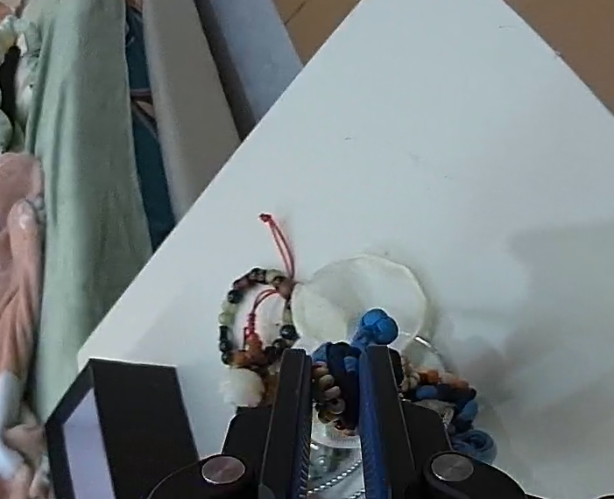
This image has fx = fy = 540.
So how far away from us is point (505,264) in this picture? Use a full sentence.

Measured from the camera, point (505,264) is 17.5 cm away.

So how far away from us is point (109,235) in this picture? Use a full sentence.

Point (109,235) lies at roughly 58.7 cm from the camera.

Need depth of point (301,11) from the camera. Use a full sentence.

From the lens, point (301,11) is about 105.2 cm away.

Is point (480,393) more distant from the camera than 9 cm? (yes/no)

yes

